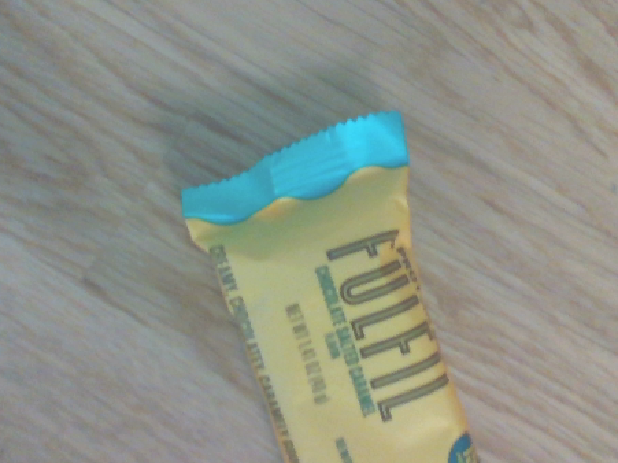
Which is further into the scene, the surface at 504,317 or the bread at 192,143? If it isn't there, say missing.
missing

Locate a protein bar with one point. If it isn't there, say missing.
365,356

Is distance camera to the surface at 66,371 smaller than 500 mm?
yes

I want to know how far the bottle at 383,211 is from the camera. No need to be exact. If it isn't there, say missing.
missing

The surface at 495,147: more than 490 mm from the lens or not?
no

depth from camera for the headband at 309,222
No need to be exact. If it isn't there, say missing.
missing

